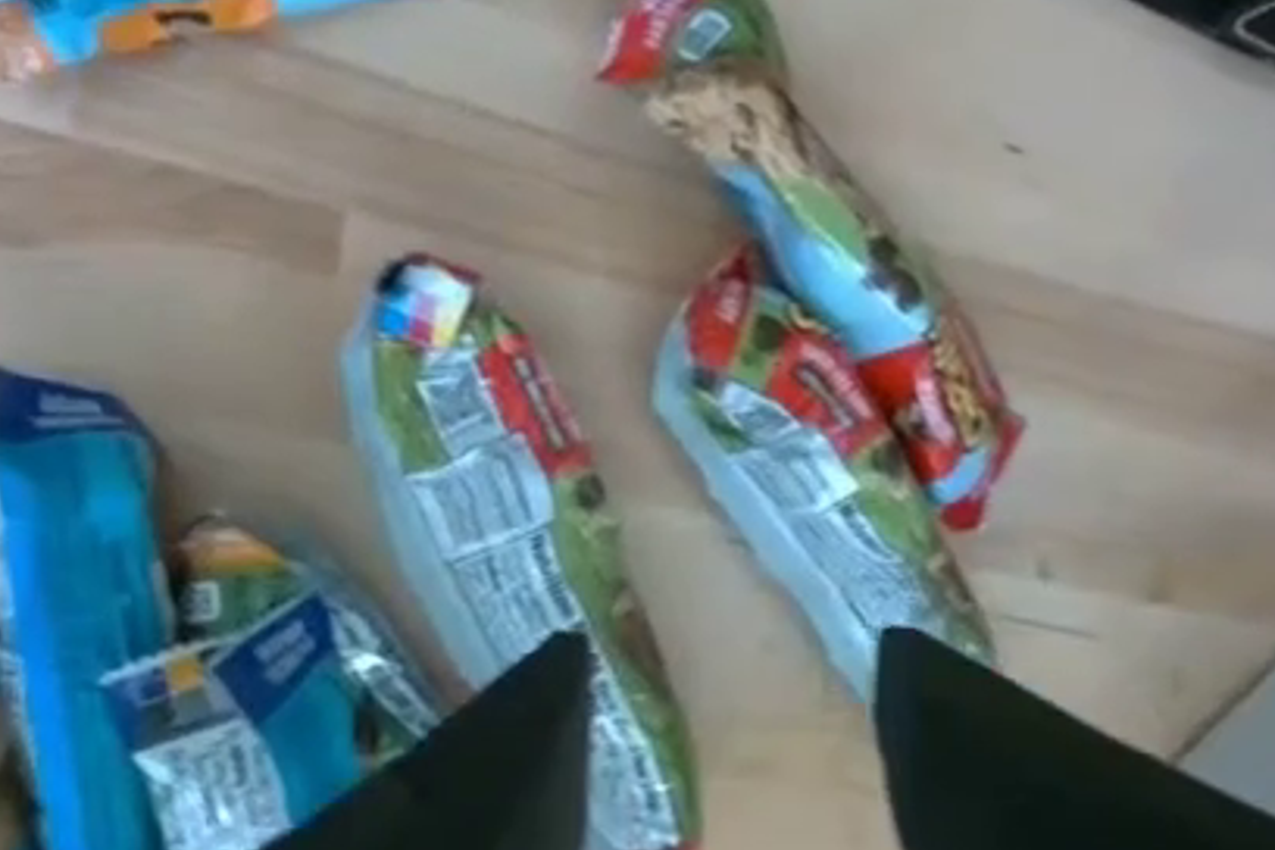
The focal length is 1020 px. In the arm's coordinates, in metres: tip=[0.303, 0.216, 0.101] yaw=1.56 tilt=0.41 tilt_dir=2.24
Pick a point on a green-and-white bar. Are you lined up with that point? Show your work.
Green-and-white bar: pixel (517, 492)
Where the gripper would land: (563, 559)
Offset right in the picture: about -0.009 m
Offset up in the picture: about 0.013 m
Picture right, in the arm's axes = (cos(yaw), sin(yaw)) = (cos(1.56), sin(1.56)) = (0.011, 1.000)
Picture up, in the arm's axes = (-sin(yaw), cos(yaw)) = (-1.000, 0.011)
Move = offset right * picture right + offset up * picture up = -0.009 * (0.011, 1.000) + 0.013 * (-1.000, 0.011) = (-0.013, -0.009) m
Goal = tip + move = (0.303, 0.216) + (-0.013, -0.009) = (0.290, 0.207) m
Length of the move = sqrt((-0.013)^2 + (-0.009)^2) = 0.016 m
Lined up (within 0.02 m)? 0.016 < 0.02, so yes
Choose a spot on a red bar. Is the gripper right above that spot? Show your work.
Red bar: pixel (848, 426)
Where the gripper would land: (563, 559)
Offset right in the picture: about 0.057 m
Offset up in the picture: about 0.026 m
Picture right, in the arm's axes = (cos(yaw), sin(yaw)) = (cos(1.56), sin(1.56)) = (0.011, 1.000)
Picture up, in the arm's axes = (-sin(yaw), cos(yaw)) = (-1.000, 0.011)
Move = offset right * picture right + offset up * picture up = 0.057 * (0.011, 1.000) + 0.026 * (-1.000, 0.011) = (-0.025, 0.057) m
Goal = tip + move = (0.303, 0.216) + (-0.025, 0.057) = (0.278, 0.273) m
Length of the move = sqrt((-0.025)^2 + 0.057^2) = 0.062 m
Lined up (within 0.02 m)? 0.062 >= 0.02, so no
